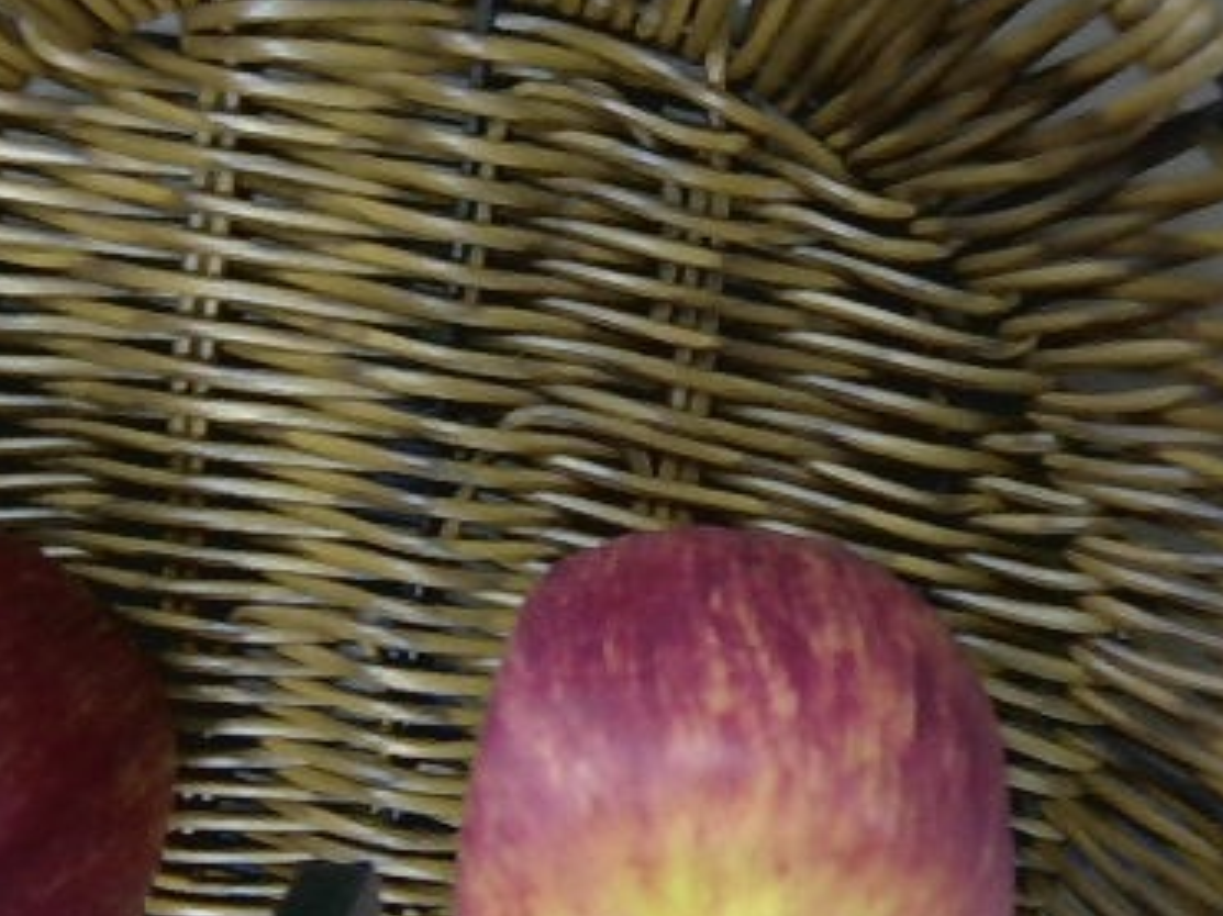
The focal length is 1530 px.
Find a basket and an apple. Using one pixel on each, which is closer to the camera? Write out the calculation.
Basket: pixel (318, 120), depth ≈ 19.0 cm
Apple: pixel (733, 894), depth ≈ 14.4 cm
Depths: 14.4 < 19.0
Closer: apple
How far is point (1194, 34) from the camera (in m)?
0.146
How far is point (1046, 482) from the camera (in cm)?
19.8
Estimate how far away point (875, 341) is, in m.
0.195
